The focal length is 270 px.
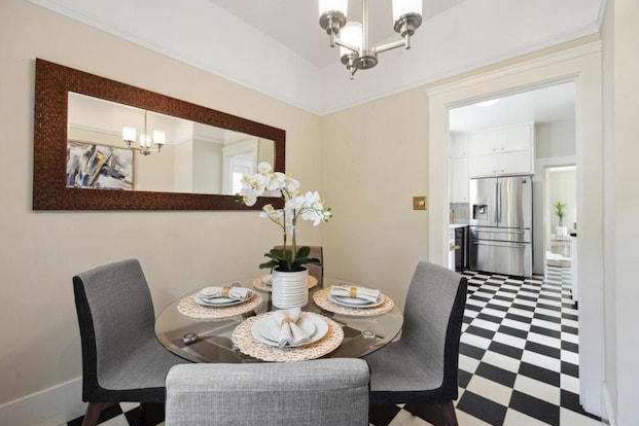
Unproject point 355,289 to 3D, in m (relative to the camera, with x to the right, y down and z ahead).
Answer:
(0.19, 0.40, 1.39)

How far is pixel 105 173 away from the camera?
153 cm

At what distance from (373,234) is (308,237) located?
69cm

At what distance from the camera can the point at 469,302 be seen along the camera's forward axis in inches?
129

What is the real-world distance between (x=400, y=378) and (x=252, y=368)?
2.74 ft

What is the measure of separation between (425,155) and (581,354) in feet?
5.14

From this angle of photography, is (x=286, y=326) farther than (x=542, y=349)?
No

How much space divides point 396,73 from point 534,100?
8.16 ft

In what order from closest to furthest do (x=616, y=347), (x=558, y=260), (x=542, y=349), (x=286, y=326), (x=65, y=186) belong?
(x=286, y=326) → (x=616, y=347) → (x=65, y=186) → (x=542, y=349) → (x=558, y=260)

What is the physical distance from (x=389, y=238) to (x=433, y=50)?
1577 mm

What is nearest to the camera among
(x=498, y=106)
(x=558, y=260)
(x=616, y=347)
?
(x=616, y=347)

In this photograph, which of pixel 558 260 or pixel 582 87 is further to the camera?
pixel 558 260

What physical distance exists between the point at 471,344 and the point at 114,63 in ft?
10.7

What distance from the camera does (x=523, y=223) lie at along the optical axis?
4.22 m

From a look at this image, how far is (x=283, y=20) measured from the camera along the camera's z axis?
2.18m

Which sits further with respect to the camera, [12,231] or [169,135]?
[169,135]

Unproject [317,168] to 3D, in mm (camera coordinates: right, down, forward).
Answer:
(-23, -489, 2906)

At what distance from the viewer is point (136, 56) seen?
5.42 feet

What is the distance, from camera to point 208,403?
0.49 meters

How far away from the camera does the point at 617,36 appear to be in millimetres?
1115

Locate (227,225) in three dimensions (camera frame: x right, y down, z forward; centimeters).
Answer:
(-74, 10, 215)

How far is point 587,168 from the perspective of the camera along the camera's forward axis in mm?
1499

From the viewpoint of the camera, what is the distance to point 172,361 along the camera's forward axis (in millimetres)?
1175
